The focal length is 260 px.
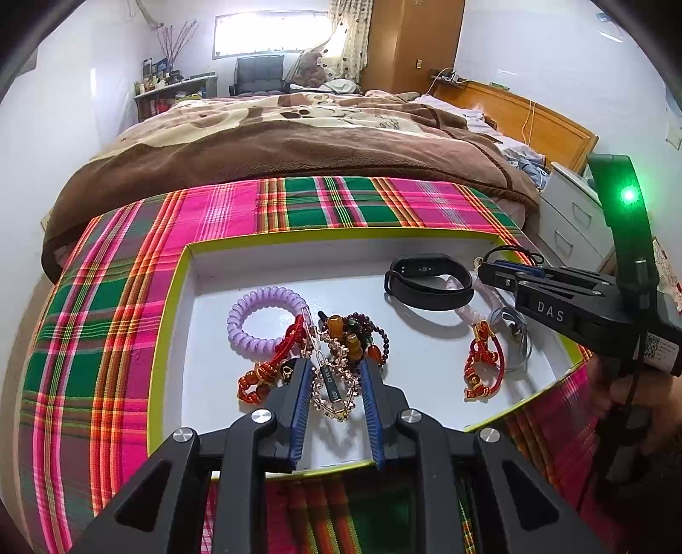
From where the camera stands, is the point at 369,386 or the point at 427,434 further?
the point at 369,386

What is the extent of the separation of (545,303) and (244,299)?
0.611 ft

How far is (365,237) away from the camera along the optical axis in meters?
0.20

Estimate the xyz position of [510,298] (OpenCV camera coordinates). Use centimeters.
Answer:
(16.0, 0.1, 20.6)

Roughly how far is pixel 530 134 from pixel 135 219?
1739mm

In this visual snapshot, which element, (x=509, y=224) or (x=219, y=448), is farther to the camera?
(x=509, y=224)

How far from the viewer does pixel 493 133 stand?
1058 millimetres

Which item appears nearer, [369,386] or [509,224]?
[369,386]

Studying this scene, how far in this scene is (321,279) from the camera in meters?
0.20

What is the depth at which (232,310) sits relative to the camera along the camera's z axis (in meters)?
0.17

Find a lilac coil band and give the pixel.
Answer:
(264, 318)

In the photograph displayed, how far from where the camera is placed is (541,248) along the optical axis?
0.81 metres

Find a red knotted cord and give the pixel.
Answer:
[273, 362]

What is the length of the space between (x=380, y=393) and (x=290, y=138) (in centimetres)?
68.8

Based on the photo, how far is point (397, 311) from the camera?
184 mm

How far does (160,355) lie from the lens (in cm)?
11.3

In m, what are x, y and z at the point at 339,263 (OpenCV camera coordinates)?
(0.001, -0.027, 0.204)

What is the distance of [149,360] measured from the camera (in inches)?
5.42

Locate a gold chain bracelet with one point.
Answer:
[336, 396]

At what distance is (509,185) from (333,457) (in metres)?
0.95
